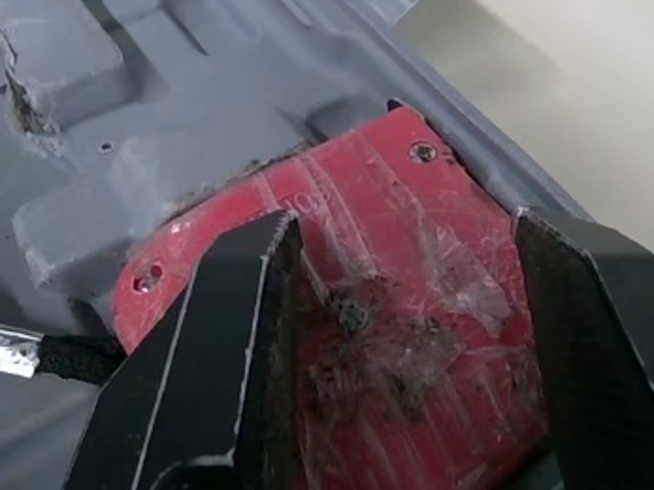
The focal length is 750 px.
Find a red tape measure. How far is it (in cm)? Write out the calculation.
Location: (391, 364)
Edge pixels: (234, 182), (490, 488)
Apparent size = sqrt((490 - 234)^2 + (488 - 182)^2) = 399 px
Physical size ≈ 5.4 cm
Distance from the camera = focal length * physical size / apparent size = 750 * 5.4 / 399 = 10.2 cm
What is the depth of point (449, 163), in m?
0.12
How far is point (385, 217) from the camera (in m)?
0.11
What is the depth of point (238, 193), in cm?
10.9
